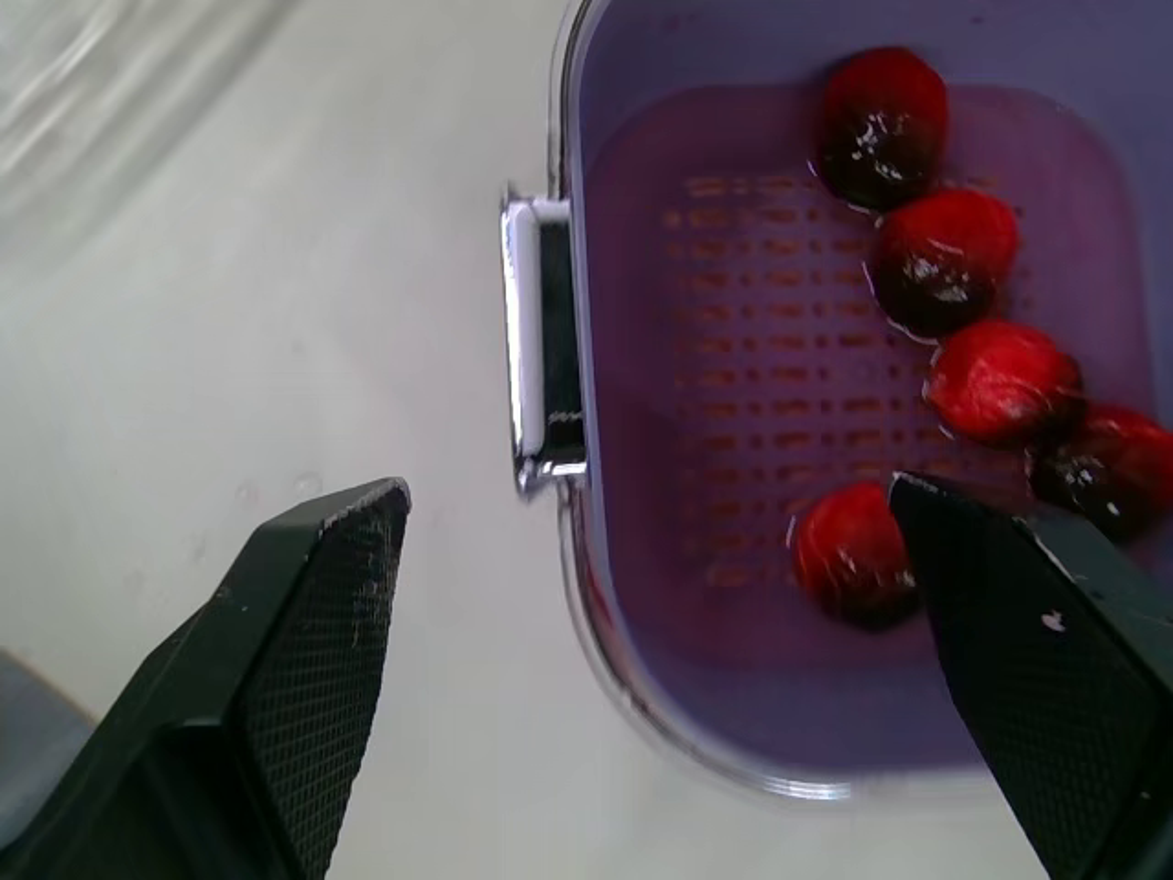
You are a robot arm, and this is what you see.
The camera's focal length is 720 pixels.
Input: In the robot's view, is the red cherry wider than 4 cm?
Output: No.
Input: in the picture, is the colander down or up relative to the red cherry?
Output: Down.
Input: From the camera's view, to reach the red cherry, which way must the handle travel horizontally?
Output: Right.
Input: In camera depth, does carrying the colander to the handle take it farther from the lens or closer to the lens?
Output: Closer.
